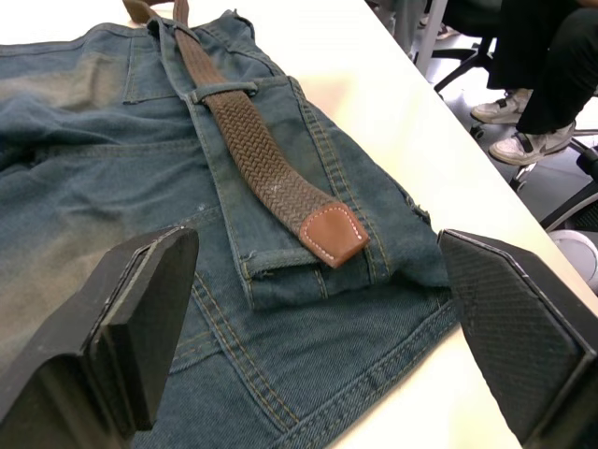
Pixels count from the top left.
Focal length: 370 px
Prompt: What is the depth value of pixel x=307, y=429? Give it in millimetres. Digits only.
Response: 152

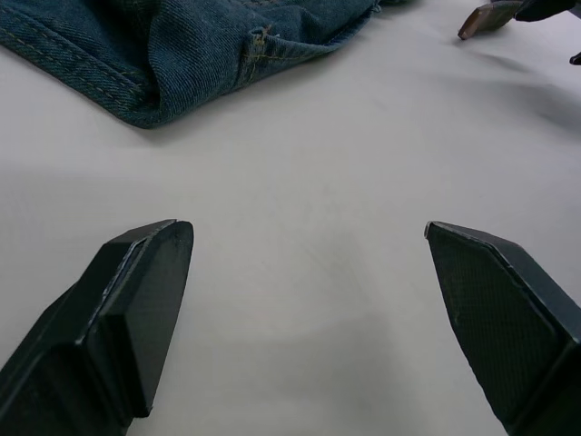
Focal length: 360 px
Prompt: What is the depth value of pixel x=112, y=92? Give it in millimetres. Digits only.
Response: 141

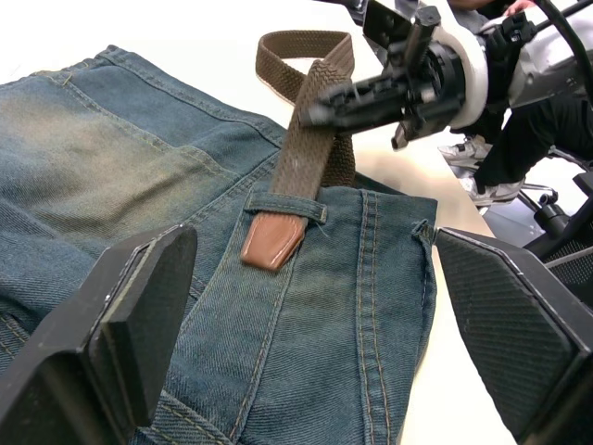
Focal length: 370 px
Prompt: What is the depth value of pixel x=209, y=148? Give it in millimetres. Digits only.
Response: 303

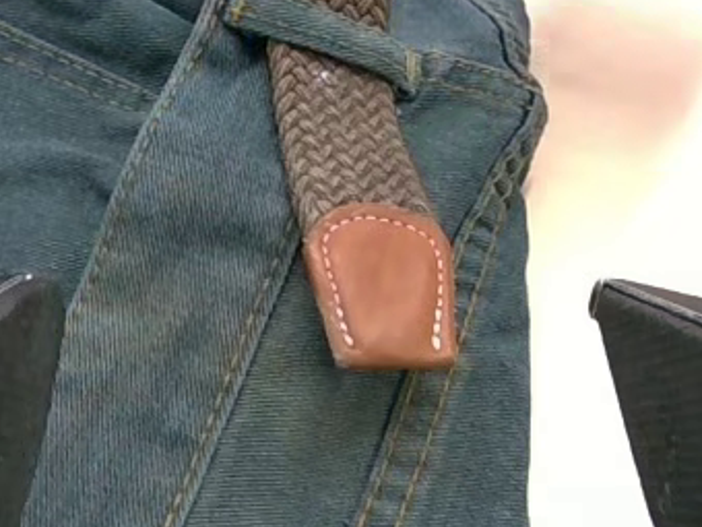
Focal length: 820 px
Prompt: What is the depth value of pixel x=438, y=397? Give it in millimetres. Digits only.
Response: 187

